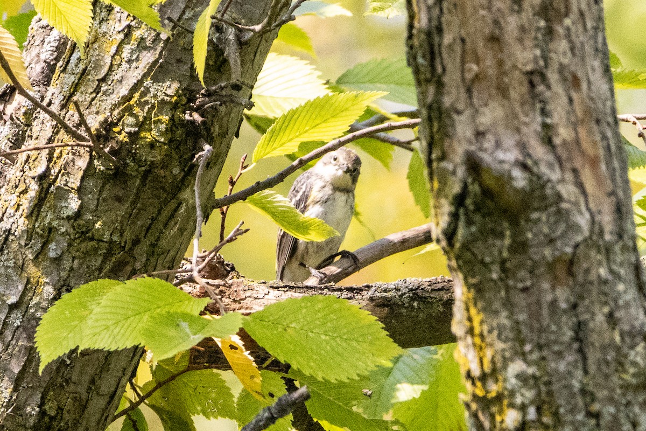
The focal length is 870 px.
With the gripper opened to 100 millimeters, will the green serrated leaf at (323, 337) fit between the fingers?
yes
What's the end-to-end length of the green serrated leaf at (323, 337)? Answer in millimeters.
About 94 millimeters.
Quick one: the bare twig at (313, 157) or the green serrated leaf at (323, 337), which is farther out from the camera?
The bare twig, it's more distant.
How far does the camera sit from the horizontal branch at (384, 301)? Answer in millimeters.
I'd say 699 millimeters.
